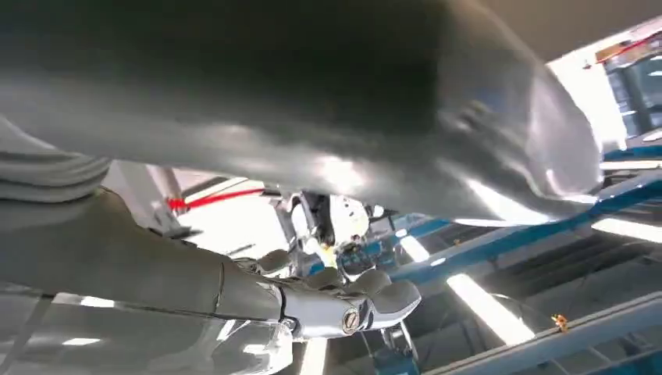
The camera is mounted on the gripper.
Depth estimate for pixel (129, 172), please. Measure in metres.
1.353 m
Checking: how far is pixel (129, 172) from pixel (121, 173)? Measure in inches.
1.9 in
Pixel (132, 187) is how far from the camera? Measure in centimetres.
130.9 cm
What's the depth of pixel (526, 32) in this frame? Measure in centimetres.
37.4 cm
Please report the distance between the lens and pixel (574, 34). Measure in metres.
0.365 m
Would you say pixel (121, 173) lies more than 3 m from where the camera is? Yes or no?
no
